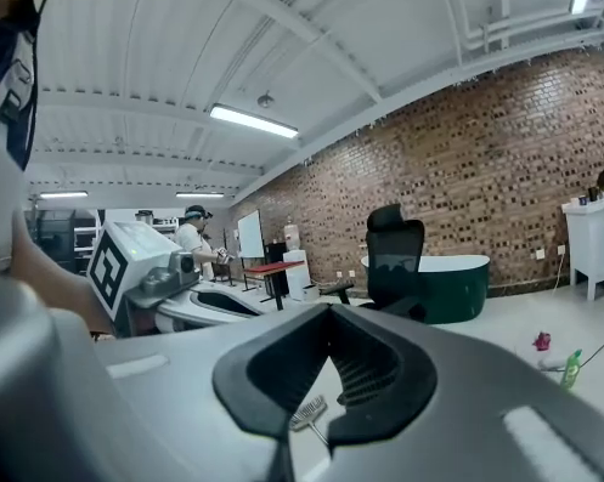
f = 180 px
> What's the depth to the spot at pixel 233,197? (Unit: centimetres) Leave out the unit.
552.6
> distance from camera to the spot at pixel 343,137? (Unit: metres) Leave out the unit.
2.372
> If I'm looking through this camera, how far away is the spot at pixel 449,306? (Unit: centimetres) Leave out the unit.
123.5
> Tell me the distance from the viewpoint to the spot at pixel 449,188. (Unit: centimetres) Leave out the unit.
148.1
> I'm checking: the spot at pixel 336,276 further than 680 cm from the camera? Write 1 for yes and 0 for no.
0
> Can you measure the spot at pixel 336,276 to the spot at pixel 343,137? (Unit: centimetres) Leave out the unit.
212.2
